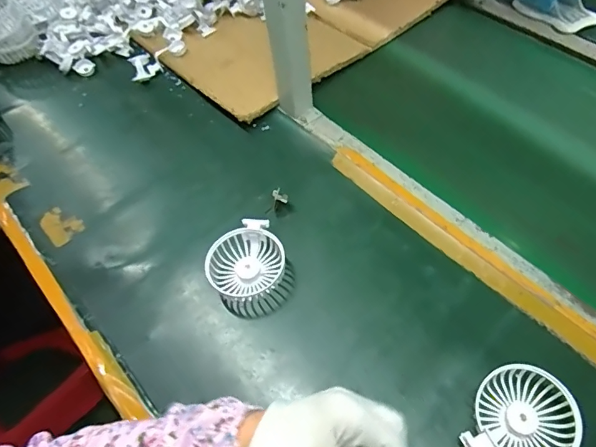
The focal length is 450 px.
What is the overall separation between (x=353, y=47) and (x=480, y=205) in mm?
342

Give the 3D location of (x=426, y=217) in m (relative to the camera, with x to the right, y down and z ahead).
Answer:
(0.162, -0.007, 0.553)

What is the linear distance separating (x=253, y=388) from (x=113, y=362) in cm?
15.7

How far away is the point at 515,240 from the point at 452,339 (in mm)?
339

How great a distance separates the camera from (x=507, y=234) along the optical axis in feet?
2.401

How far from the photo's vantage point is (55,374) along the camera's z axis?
1.002 m

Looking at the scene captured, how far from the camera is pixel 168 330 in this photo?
1.695 feet

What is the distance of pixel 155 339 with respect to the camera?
1.683 feet

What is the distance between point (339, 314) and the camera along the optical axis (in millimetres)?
505

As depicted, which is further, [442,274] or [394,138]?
[394,138]

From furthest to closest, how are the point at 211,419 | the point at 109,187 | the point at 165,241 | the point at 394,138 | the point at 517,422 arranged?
the point at 394,138 > the point at 109,187 > the point at 165,241 > the point at 517,422 > the point at 211,419

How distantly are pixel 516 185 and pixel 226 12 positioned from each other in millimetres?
593

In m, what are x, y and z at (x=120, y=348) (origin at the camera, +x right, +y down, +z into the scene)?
(-0.194, 0.138, 0.510)

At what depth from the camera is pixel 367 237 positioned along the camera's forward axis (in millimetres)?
565

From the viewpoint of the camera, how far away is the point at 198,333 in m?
0.510

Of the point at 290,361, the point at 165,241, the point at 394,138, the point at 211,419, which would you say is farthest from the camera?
the point at 394,138

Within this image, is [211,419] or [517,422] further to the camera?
[517,422]

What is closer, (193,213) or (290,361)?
(290,361)

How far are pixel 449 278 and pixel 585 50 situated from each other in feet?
1.582

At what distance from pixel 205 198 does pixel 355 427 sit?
1.272 feet

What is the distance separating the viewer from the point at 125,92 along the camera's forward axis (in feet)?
2.488

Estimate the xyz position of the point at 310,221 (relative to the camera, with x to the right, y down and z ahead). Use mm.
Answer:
(17, -2, 586)

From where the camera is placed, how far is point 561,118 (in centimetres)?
65.9
